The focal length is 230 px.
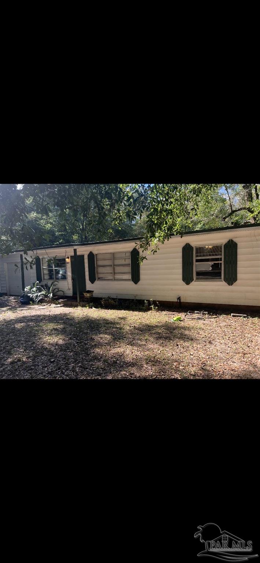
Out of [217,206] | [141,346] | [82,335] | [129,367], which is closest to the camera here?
[129,367]

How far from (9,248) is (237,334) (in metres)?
7.10

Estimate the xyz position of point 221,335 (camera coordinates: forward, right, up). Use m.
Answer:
(4.95, 1.95, -1.16)

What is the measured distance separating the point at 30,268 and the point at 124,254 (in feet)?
18.6

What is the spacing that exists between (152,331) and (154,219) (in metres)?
2.56

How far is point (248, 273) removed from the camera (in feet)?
21.7

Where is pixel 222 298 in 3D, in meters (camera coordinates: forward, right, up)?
(7.12, 2.83, -0.52)

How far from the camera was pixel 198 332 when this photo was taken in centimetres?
525

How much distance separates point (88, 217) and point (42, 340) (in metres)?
3.10

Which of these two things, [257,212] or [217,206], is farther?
[217,206]

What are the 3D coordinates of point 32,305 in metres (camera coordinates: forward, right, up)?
(9.92, -4.19, -1.03)

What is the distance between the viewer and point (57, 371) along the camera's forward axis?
3555 mm

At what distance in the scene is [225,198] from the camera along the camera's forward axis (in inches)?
606

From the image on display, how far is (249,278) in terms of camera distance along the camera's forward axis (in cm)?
661

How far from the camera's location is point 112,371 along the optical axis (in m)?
3.46

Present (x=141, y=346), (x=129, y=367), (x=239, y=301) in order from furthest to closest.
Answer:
(x=239, y=301)
(x=141, y=346)
(x=129, y=367)

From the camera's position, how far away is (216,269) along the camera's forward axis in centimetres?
716

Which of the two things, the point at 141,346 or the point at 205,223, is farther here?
the point at 205,223

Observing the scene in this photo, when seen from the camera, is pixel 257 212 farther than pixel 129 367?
Yes

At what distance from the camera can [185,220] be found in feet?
22.8

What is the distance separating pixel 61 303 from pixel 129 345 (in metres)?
5.97

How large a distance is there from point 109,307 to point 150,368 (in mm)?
5352

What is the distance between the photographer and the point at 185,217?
22.0 ft
